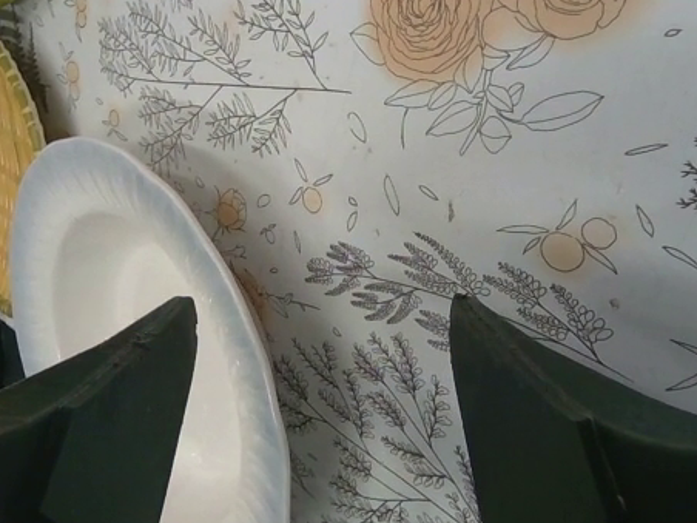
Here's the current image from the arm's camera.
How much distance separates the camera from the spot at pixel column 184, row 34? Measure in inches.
9.3 in
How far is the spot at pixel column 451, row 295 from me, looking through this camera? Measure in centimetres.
18.6 cm
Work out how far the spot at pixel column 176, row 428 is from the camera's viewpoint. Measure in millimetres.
132 mm
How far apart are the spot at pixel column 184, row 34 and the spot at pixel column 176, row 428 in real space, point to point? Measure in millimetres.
168 mm
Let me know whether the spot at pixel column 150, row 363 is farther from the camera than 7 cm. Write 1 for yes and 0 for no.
1
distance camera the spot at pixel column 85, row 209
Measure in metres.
0.253 m
